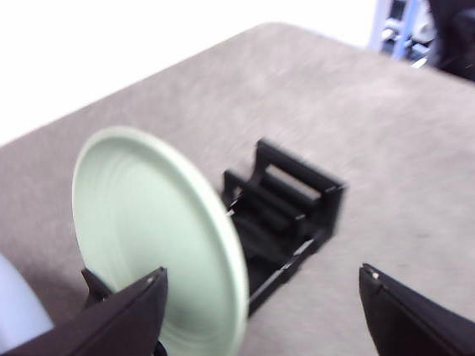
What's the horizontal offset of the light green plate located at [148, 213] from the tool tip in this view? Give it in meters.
0.093 m left, approximately.
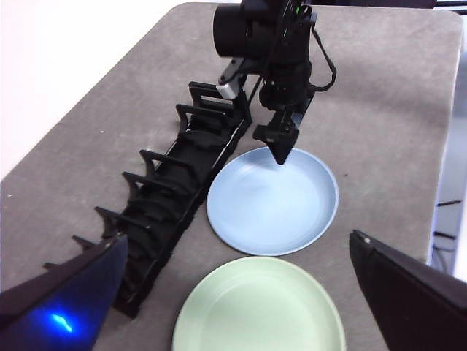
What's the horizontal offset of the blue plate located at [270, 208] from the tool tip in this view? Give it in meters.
0.049 m right, approximately.
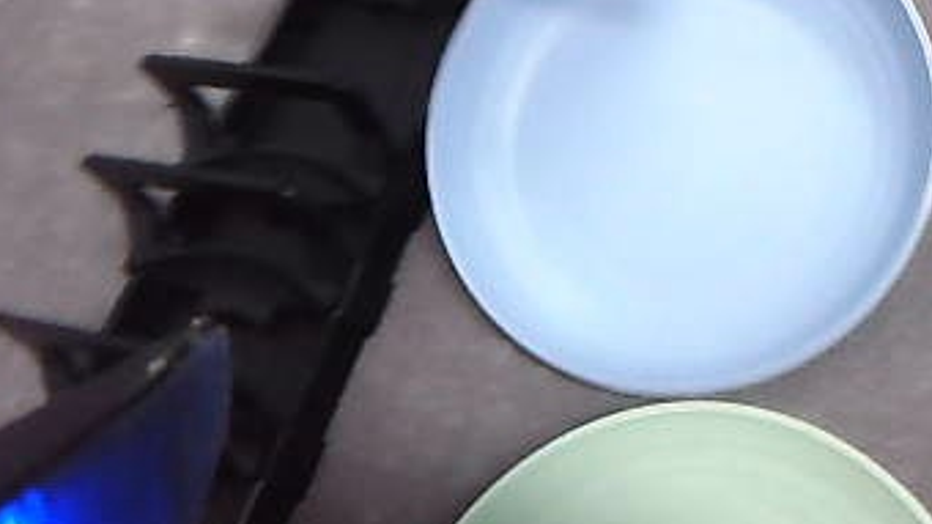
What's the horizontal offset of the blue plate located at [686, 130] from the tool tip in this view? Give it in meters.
0.016 m right, approximately.
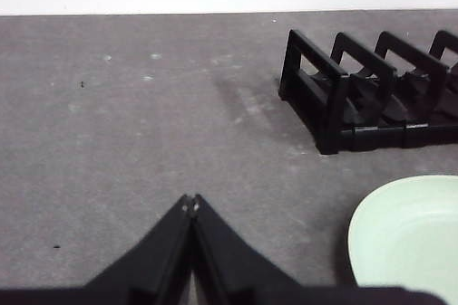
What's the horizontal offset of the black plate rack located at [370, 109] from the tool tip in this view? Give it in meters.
0.165 m right, approximately.
